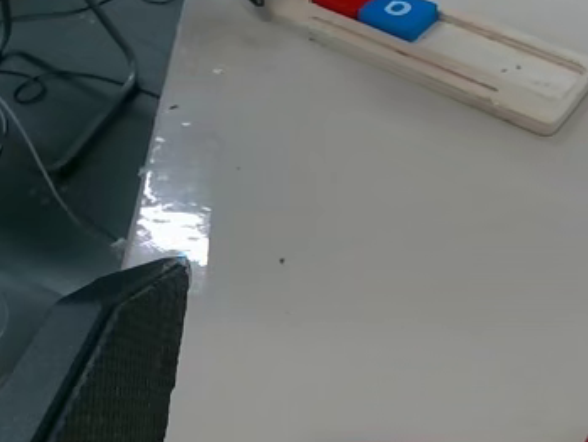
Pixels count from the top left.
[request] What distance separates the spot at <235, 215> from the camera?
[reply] The spot at <235, 215> sits about 0.256 m away.
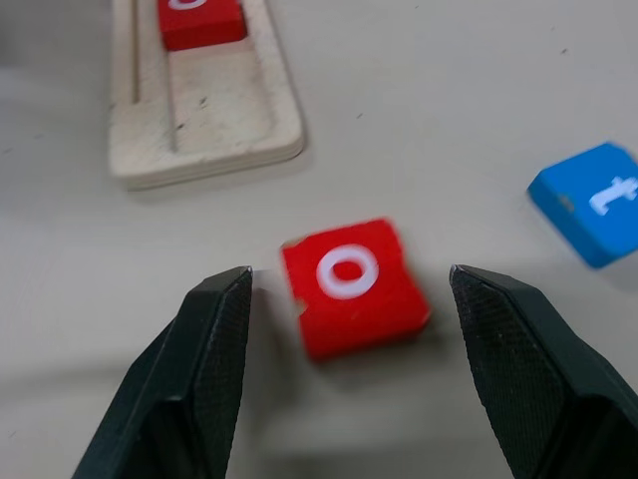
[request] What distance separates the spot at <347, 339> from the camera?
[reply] The spot at <347, 339> sits about 0.089 m away.
